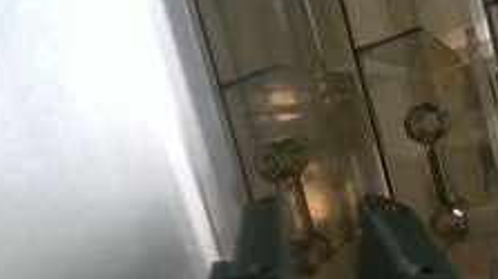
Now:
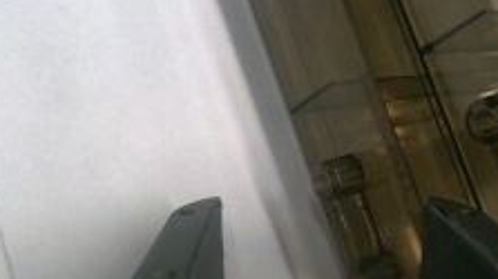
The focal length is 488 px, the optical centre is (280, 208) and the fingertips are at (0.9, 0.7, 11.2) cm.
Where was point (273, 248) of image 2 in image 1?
[203, 222]
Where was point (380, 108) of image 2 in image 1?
[317, 94]
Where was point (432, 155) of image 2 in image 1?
[354, 140]
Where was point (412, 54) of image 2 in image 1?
[349, 51]
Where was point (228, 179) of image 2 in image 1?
[165, 146]
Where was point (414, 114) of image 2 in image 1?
[341, 102]
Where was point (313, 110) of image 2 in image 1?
[247, 89]
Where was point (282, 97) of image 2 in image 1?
[209, 68]
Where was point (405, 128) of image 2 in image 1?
[334, 113]
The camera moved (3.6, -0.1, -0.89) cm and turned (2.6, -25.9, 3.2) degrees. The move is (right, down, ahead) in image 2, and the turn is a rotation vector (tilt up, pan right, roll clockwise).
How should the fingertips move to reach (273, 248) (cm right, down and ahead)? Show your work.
Same point in image 1: (203, 222)
Lens distortion: small
With the camera's turn undone = (203, 222) rotated by (-2.6, 25.9, -3.2) degrees = (430, 243)
Shift in x = 430 - 273 = 157 px
Pixels from centre = 430 - 280 = 150 px
Depth = (focal length * move right - pixels from centre * move ahead) / shift = (488 * 3.6 - 150 * (-0.89)) / 157 = (1756.8 - (-133.5)) / 157 = 1890.3 / 157 = 12.0 cm
Right of the camera = (x - centre x) * depth / focal length = (273 - 280) * 12.0 / 488 = -0.2 cm
Down from the camera = (y - centre y) * depth / focal length = (248 - 208) * 12.0 / 488 = 1.0 cm
Offset = (right, down, depth) - fingertips = (-0.2, 1.0, 12.0) - (0.9, 0.7, 11.2) = (-1.1, 0.3, 0.8) cm
Between the fingers? maybe
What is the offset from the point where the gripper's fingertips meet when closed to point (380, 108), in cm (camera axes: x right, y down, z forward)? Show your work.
Same point in image 1: (317, 94)
Lens distortion: small
With the camera's turn undone = (317, 94) rotated by (-2.6, 25.9, -3.2) degrees = (555, 93)
Shift in x = 555 - 380 = 175 px
Pixels from centre = 555 - 280 = 275 px
Depth = (focal length * move right - pixels from centre * move ahead) / shift = (488 * 3.6 - 275 * (-0.89)) / 175 = (1756.8 - (-244.75)) / 175 = 2001.55 / 175 = 11.4 cm
Right of the camera = (x - centre x) * depth / focal length = (380 - 280) * 11.4 / 488 = 2.3 cm
Down from the camera = (y - centre y) * depth / focal length = (108 - 208) * 11.4 / 488 = -2.3 cm
Offset = (right, down, depth) - fingertips = (2.3, -2.3, 11.4) - (0.9, 0.7, 11.2) = (1.4, -3.0, 0.2) cm
Between the fingers? no
